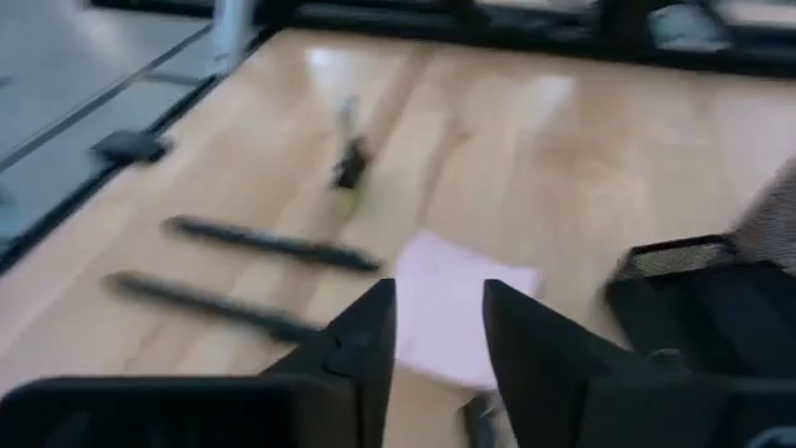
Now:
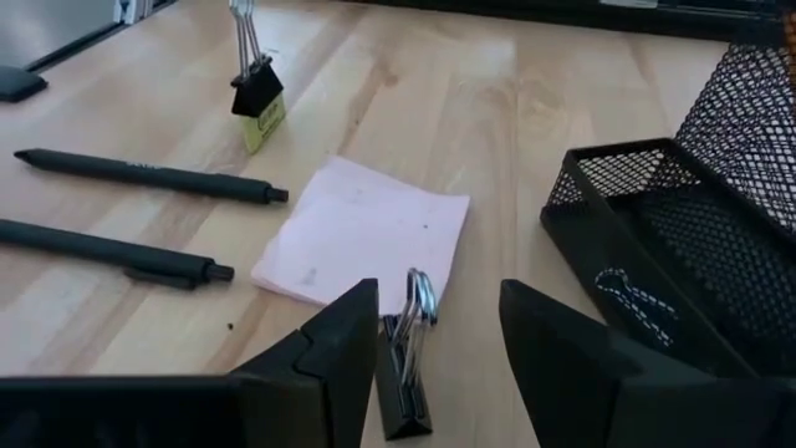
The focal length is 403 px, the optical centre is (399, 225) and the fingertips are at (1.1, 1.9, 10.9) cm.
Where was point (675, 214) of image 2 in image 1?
[724, 292]
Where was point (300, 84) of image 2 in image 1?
[381, 139]
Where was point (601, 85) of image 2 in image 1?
[660, 140]
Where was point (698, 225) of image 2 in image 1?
[744, 302]
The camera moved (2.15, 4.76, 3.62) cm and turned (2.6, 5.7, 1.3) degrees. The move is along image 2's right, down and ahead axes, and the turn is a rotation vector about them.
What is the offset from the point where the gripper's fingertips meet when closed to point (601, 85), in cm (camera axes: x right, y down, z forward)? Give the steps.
Same point in image 1: (660, 140)
Lens distortion: small
With the camera's turn undone = (660, 140) rotated by (-2.6, -5.7, -1.3) degrees = (603, 158)
Shift in y = 158 - 85 = 73 px
Pixels from centre = 158 - 225 = -67 px
Depth = (focal length * move down - pixels from centre * move ahead) / shift = (403 * 4.76 - (-67) * 3.62) / 73 = (1918.28 - (-242.54)) / 73 = 2160.82 / 73 = 29.6 cm
Right of the camera ≈ 15.0 cm
Down from the camera ≈ -10.4 cm
Offset = (right, down, depth) - fingertips = (15.0, -10.4, 29.6) - (1.1, 1.9, 10.9) = (13.9, -12.3, 18.7) cm
If I closed now, would that point be between the fingertips? no
